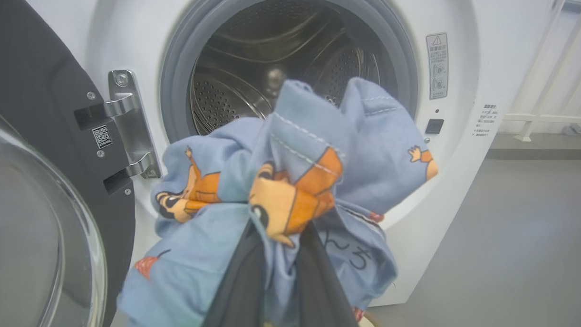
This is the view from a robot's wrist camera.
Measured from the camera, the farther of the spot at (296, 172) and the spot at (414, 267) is the spot at (414, 267).
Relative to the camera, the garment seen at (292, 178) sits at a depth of 2.9 inches.
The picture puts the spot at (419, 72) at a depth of 11.7 inches.
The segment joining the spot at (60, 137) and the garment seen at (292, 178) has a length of 9.2 inches.
